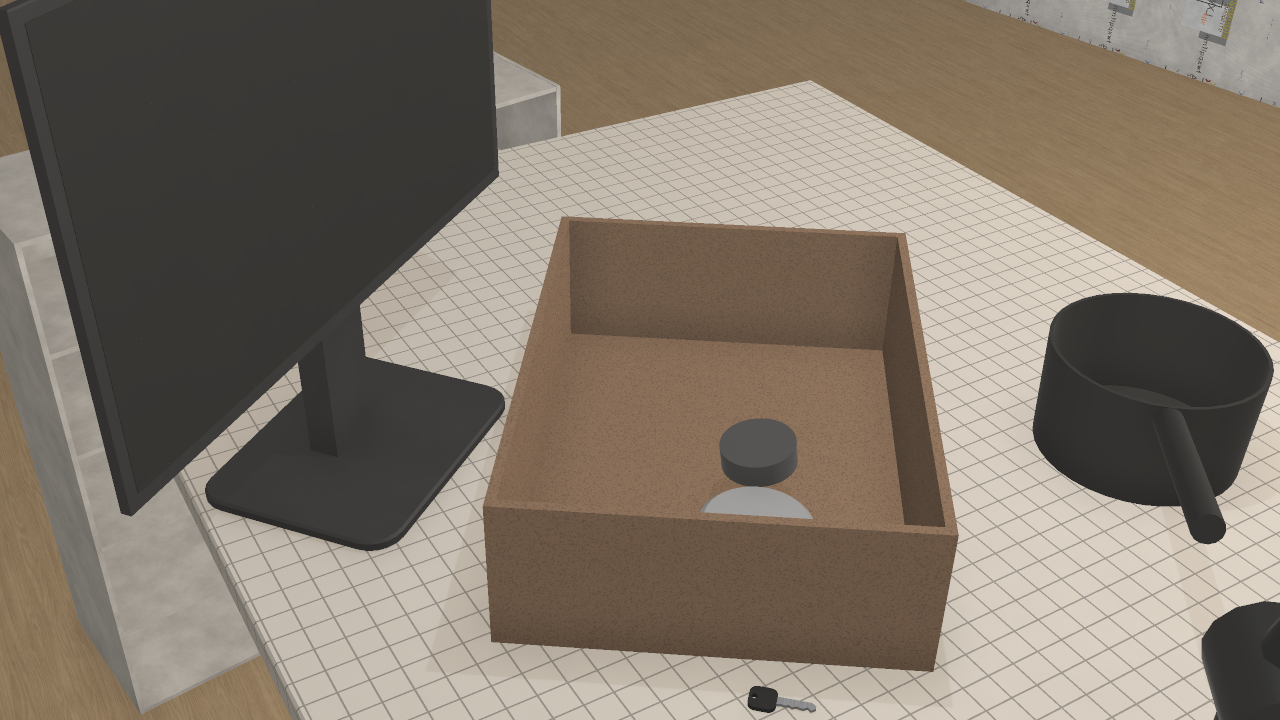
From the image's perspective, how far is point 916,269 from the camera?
137.7 centimetres

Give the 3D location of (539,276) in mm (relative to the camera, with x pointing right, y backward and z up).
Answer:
(-99, -1355, 83)

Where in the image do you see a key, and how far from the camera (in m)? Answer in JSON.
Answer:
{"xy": [772, 700], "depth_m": 0.893}

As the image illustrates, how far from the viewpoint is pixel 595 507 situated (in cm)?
87.2

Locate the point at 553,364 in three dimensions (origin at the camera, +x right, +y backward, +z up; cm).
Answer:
(-7.2, -114.3, -0.4)

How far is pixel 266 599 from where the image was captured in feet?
3.18

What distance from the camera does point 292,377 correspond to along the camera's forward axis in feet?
3.94

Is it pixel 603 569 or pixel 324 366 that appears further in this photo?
pixel 324 366

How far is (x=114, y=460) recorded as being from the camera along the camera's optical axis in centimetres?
81.8

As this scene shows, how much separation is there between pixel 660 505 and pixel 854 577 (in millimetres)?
217

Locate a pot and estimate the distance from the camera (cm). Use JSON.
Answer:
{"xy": [1154, 370], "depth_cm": 118.5}

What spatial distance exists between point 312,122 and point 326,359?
193 millimetres

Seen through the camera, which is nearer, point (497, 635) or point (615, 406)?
point (497, 635)

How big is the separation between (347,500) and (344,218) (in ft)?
0.71

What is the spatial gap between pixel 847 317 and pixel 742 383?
0.385 ft

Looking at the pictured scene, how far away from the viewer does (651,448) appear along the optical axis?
3.668ft

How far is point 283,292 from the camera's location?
0.95m

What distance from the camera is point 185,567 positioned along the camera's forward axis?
198.7cm

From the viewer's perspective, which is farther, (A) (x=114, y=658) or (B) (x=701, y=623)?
(A) (x=114, y=658)
